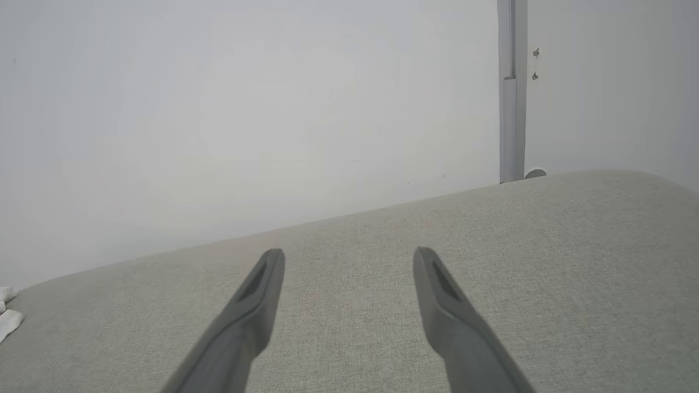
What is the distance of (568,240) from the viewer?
0.978 ft

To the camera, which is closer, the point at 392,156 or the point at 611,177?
the point at 611,177

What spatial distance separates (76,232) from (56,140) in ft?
0.722

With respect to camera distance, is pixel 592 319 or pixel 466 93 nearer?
pixel 592 319

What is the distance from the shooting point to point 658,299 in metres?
0.226

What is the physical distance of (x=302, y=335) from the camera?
27.6cm

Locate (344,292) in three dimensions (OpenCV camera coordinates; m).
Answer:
(-0.005, 0.094, 0.310)

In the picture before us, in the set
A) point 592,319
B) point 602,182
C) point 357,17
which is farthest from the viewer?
point 357,17

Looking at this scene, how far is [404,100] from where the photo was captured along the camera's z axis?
55.2 cm

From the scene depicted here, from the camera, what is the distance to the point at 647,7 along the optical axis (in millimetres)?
496

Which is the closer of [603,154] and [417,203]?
[417,203]

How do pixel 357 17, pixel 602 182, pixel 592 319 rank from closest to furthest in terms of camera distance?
pixel 592 319, pixel 602 182, pixel 357 17

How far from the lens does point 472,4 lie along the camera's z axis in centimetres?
48.8

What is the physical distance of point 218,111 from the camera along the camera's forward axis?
558mm

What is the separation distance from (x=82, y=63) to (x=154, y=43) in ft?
0.448

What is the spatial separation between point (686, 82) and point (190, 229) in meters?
0.985

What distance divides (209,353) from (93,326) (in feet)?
1.479

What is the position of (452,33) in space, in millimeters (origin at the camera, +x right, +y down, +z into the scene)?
(163, -259, 506)

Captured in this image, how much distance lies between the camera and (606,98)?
562mm

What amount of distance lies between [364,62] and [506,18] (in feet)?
0.763

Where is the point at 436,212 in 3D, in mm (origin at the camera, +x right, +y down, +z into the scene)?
(106, 20, 391)

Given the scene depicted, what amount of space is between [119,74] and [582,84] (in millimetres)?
800

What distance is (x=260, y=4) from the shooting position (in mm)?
484
